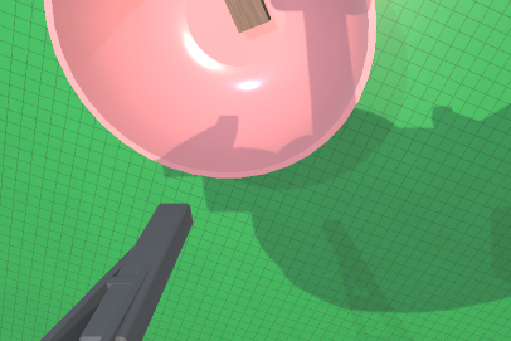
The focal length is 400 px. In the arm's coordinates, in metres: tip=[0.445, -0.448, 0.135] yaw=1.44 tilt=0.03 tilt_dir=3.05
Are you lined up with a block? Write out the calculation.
Block: pixel (248, 9)
Going straight down, the gripper lands at: (341, 123)
Offset right in the image ≈ -0.044 m
Offset up in the image ≈ 0.043 m
Image right, in the arm's axes = (cos(yaw), sin(yaw)) = (cos(1.44), sin(1.44)) = (0.130, 0.991)
Image up, in the arm's axes = (-sin(yaw), cos(yaw)) = (-0.991, 0.130)
Move = offset right · image right + offset up · image up = -0.044 · (0.130, 0.991) + 0.043 · (-0.991, 0.130) = (-0.048, -0.038) m
Goal = tip + move = (0.445, -0.448) + (-0.048, -0.038) = (0.397, -0.486) m
Length of the move = √((-0.048)² + (-0.038)²) = 0.061 m
Lined up (within 0.02 m)? 0.061 ≥ 0.02, so no
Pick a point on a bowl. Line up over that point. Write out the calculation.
Bowl: pixel (184, 37)
Going straight down, the gripper lands at: (341, 123)
Offset right in the image ≈ -0.080 m
Offset up in the image ≈ 0.028 m
Image right, in the arm's axes = (cos(yaw), sin(yaw)) = (cos(1.44), sin(1.44)) = (0.130, 0.991)
Image up, in the arm's axes = (-sin(yaw), cos(yaw)) = (-0.991, 0.130)
Move = offset right · image right + offset up · image up = -0.080 · (0.130, 0.991) + 0.028 · (-0.991, 0.130) = (-0.038, -0.076) m
Goal = tip + move = (0.445, -0.448) + (-0.038, -0.076) = (0.407, -0.524) m
Length of the move = √((-0.038)² + (-0.076)²) = 0.085 m
Lined up to begin with (within 0.02 m)? 0.085 ≥ 0.02, so no
